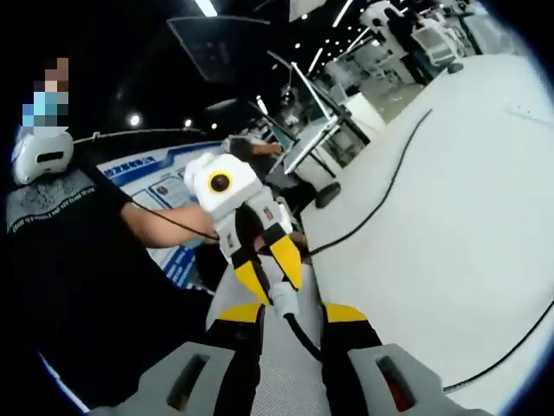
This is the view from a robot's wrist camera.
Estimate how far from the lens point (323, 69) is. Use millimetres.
About 3684 mm from the camera.
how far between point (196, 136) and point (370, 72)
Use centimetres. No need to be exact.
About 462 cm, straight-line.
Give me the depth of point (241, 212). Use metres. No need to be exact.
Estimated at 0.22 m.
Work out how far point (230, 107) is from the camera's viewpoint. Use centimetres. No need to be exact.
Depth: 132 cm.
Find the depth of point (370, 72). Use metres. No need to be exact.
It's about 3.25 m away.
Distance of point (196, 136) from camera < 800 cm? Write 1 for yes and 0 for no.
1
